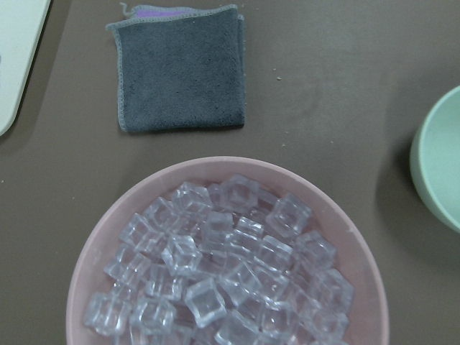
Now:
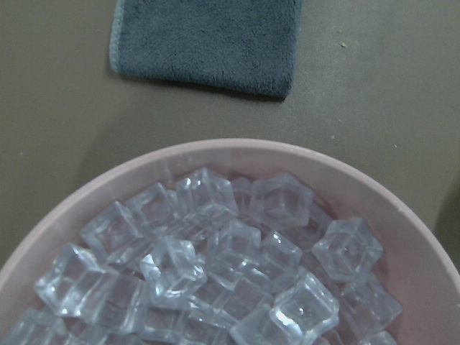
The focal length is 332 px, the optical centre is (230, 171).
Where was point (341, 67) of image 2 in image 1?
[280, 94]
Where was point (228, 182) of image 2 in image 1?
[205, 189]
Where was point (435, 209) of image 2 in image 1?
[372, 180]
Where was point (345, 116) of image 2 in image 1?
[290, 127]
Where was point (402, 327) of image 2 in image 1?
[338, 262]
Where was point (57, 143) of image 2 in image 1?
[95, 187]
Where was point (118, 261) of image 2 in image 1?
[145, 250]
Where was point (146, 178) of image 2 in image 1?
[151, 194]
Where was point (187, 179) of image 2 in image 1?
[178, 190]
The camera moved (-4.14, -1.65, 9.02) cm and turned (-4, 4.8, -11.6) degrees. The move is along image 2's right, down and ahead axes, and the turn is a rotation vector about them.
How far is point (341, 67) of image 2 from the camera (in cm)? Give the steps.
Same point in image 1: (280, 94)
Lens distortion: small
Without the rotation = (280, 94) rotated by (4, -4.8, 11.6) degrees = (270, 79)
Shift in x = 270 − 341 = -71 px
Pixels from centre = 270 − 230 = 40 px
Depth = (focal length × move right − pixels from centre × move ahead) ÷ shift = (332 × (-4.14) − 40 × 9.02) ÷ (-71) = (-1374.48 − 360.8) ÷ (-71) = -1735.28 ÷ (-71) = 24.4 cm
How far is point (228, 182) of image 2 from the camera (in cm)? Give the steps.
Same point in image 1: (205, 189)
Lens distortion: small
Without the rotation = (205, 189) rotated by (4, -4.8, 11.6) degrees = (176, 158)
Shift in x = 176 − 228 = -52 px
Pixels from centre = 176 − 230 = -54 px
Depth = (focal length × move right − pixels from centre × move ahead) ÷ shift = (332 × (-4.14) − (-54) × 9.02) ÷ (-52) = (-1374.48 − (-487.08)) ÷ (-52) = -887.4 ÷ (-52) = 17.1 cm
